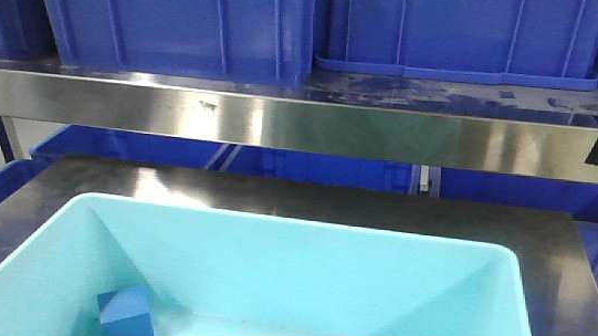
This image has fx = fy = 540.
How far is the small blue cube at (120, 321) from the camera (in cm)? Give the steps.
True size ≈ 3.4 cm
Edges: (102, 326), (150, 314)
Size in the image = √((150 − 102)² + (326 − 314)²) = 49 px
Depth = focal length × true size ÷ size in the image = 540 × 3.4 ÷ 49 = 37.5 cm
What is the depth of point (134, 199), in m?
0.41
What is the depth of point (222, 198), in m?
0.61
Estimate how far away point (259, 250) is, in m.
0.41
